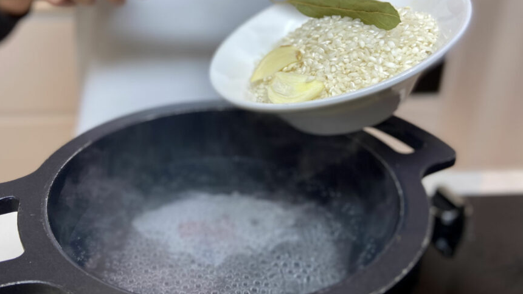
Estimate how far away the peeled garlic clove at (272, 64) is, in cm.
41.8
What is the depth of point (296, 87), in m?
0.387
